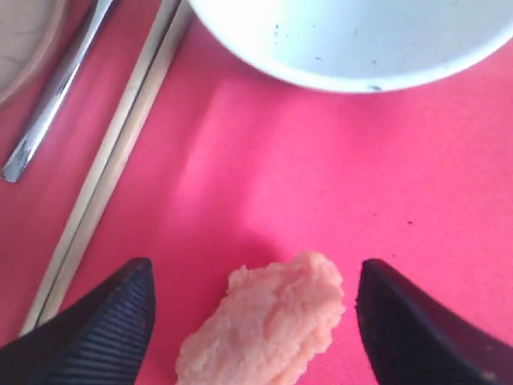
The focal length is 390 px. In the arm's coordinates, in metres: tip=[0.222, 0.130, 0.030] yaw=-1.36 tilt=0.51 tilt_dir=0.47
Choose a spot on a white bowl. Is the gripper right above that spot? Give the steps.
White bowl: pixel (346, 46)
Spot straight below the gripper: (266, 279)
Error right in the picture ≈ 0.031 m
Error up in the picture ≈ 0.097 m
Picture right, in the arm's axes = (cos(yaw), sin(yaw)) = (cos(-1.36), sin(-1.36)) = (0.209, -0.978)
Picture up, in the arm's axes = (-sin(yaw), cos(yaw)) = (0.978, 0.209)
Move = error right × picture right + error up × picture up = 0.031 × (0.209, -0.978) + 0.097 × (0.978, 0.209) = (0.101, -0.010) m
New position = tip + move = (0.222, 0.130) + (0.101, -0.010) = (0.323, 0.120) m
Distance to move = √(0.101² + (-0.010)²) = 0.101 m
Lined up (within 0.02 m)? 0.101 ≥ 0.02, so no
